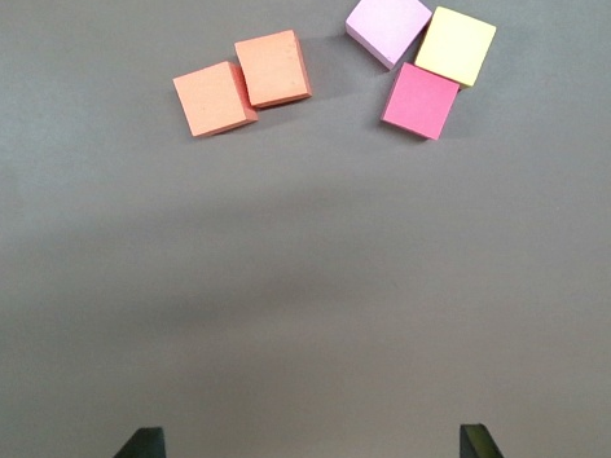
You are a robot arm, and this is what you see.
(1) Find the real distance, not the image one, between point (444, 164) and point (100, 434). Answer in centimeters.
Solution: approx. 57.4 cm
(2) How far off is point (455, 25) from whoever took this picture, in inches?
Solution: approx. 18.9 in
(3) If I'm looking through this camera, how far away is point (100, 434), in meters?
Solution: approx. 0.689 m
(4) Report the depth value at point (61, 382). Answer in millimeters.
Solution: approx. 678 mm
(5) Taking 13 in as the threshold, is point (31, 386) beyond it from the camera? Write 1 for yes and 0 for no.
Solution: 1
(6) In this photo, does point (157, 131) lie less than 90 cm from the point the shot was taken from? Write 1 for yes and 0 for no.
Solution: 1
